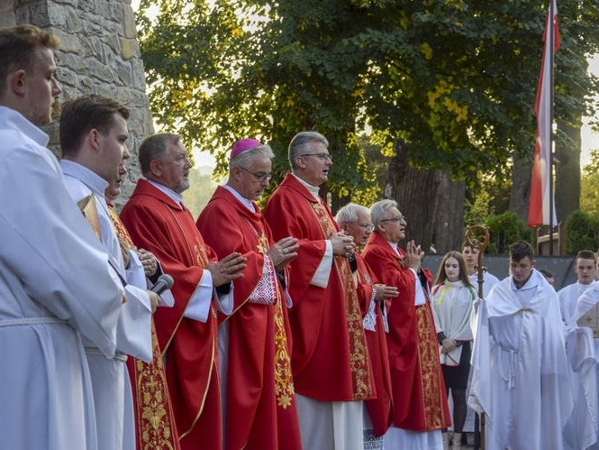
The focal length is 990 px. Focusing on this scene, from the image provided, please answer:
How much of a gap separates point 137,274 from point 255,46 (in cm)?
1031

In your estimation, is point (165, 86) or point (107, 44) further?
point (165, 86)

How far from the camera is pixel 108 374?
351cm

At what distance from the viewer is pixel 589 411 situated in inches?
403

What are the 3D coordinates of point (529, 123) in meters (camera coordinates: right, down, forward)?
(3.44, -1.53, 14.83)

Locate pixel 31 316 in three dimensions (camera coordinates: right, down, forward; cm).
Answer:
(-84, 29, 308)

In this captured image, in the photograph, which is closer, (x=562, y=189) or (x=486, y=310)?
(x=486, y=310)

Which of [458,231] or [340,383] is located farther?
[458,231]

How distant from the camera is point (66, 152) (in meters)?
3.97

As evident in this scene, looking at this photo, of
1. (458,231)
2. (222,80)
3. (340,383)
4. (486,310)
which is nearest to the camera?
(340,383)

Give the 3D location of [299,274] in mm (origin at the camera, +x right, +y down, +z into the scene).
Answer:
(0, 335, 6676)

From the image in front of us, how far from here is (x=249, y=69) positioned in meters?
13.7

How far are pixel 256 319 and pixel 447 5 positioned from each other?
342 inches

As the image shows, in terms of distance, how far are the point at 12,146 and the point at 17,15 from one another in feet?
12.7

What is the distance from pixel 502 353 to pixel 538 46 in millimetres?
5712

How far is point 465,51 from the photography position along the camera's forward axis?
14.3m

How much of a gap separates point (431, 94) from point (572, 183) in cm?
1561

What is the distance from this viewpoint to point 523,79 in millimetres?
14545

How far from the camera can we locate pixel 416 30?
45.1 feet

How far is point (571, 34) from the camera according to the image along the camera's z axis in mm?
14809

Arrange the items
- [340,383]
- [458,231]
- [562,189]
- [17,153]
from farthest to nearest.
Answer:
1. [562,189]
2. [458,231]
3. [340,383]
4. [17,153]

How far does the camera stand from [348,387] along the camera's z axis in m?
6.76

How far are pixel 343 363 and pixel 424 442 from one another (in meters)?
2.11
